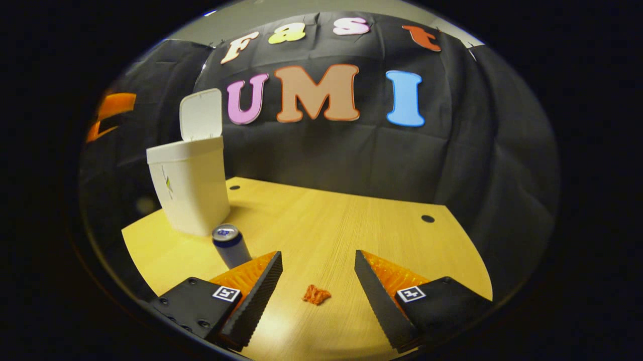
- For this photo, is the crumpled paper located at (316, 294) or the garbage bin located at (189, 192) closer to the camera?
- The crumpled paper
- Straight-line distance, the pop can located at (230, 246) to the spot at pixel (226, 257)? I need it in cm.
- 3 cm
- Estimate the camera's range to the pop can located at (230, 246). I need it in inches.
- 9 in
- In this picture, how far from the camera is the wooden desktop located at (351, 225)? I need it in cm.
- 47 cm
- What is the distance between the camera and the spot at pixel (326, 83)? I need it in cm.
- 53 cm
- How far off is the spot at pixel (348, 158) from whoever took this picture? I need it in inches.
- 26 in
